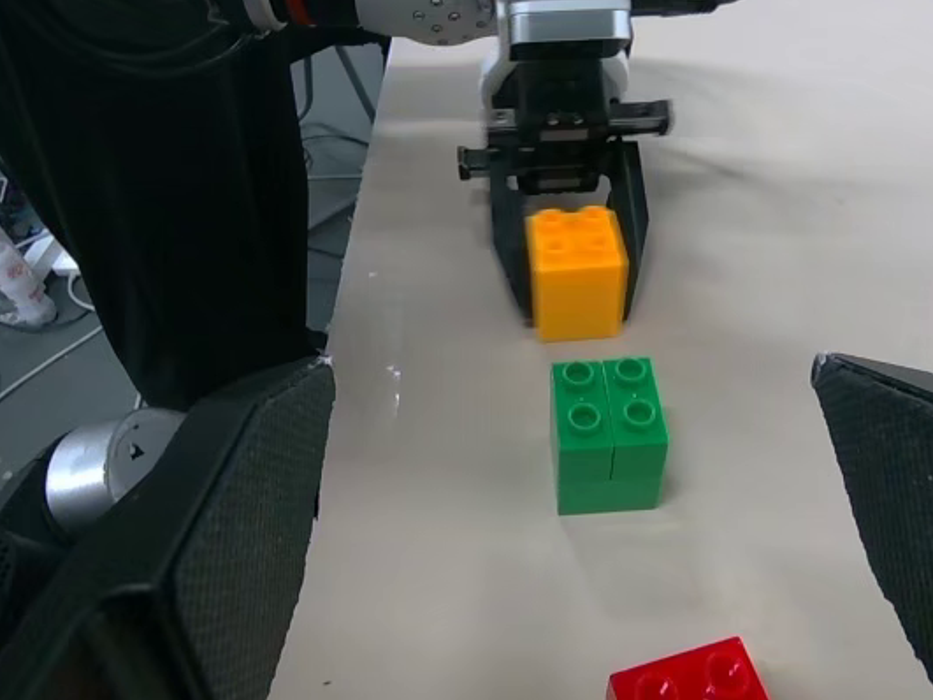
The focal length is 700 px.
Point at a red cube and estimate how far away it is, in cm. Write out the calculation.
Position in the image: (686, 699)
Edge pixels: (608, 682), (761, 682)
Size in pixels = 761 - 608 = 153 px
Actual size: about 3.1 cm
Depth = focal length * actual size / size in pixels = 700 * 3.1 / 153 = 14.2 cm
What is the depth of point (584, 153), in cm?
27.8
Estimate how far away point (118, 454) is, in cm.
35.4
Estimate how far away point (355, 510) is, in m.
0.211
